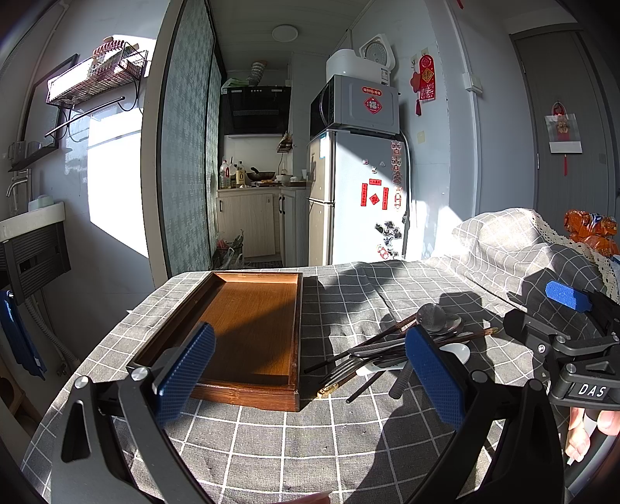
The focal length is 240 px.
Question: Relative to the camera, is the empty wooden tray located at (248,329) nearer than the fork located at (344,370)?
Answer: no

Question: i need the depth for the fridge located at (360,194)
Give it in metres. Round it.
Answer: 0.97m

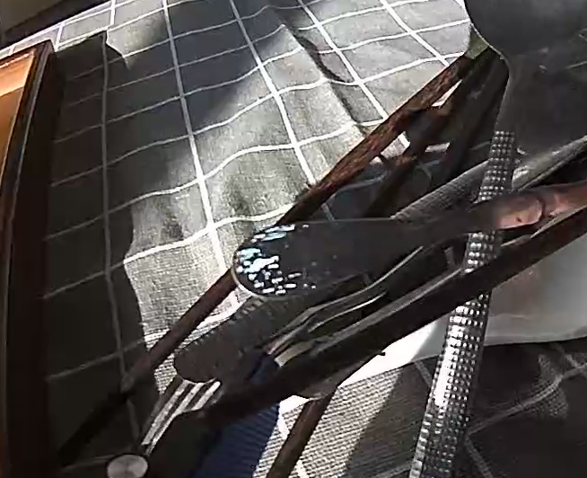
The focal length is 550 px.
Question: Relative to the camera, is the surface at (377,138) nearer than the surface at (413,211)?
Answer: no

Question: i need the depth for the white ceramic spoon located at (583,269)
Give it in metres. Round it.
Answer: 0.14m

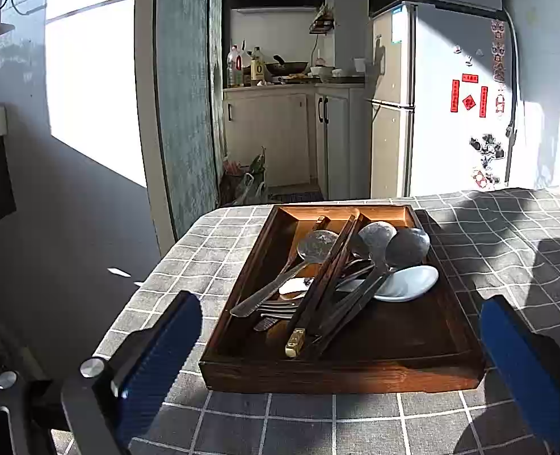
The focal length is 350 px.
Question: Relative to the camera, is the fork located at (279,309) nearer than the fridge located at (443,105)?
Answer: yes

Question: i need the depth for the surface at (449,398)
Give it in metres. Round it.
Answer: 0.18m

